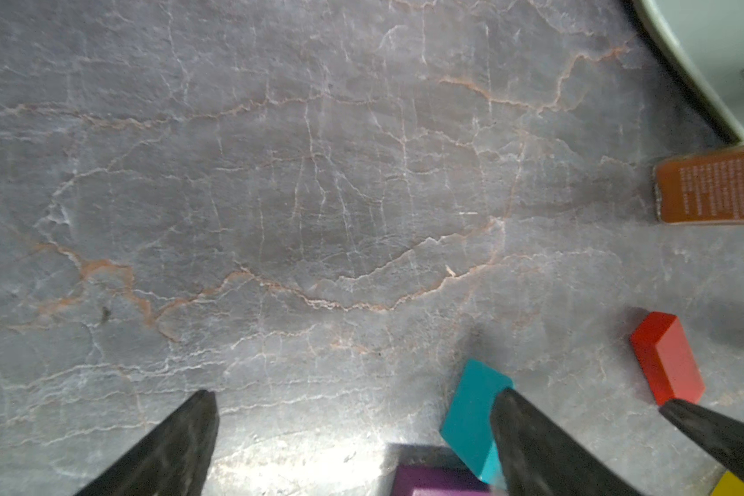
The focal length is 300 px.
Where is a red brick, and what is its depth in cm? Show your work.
Position in the image: (659, 339)
Edge pixels: (642, 369), (691, 351)
Apparent span = √((691 − 642)² + (369 − 351)²) = 52 px
Physical span ≈ 3.3 cm
Depth = focal length × physical span ÷ apparent span = 300 × 3.3 ÷ 52 = 19.0 cm
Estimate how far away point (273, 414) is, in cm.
12.7
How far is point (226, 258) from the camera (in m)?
0.120
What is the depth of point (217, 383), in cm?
12.0
